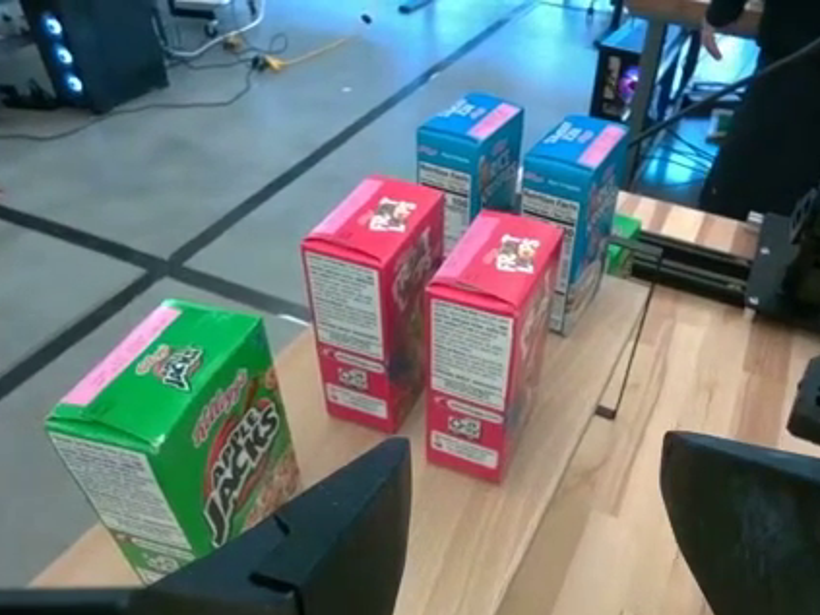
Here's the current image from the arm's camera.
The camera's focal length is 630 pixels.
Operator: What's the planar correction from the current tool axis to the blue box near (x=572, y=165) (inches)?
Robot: It's 1.7 in to the right and 1.4 in up.
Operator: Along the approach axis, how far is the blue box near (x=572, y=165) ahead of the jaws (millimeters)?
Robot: The blue box near (x=572, y=165) is 273 mm ahead.
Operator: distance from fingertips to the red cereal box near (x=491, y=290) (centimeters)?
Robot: About 16.3 cm straight-line.
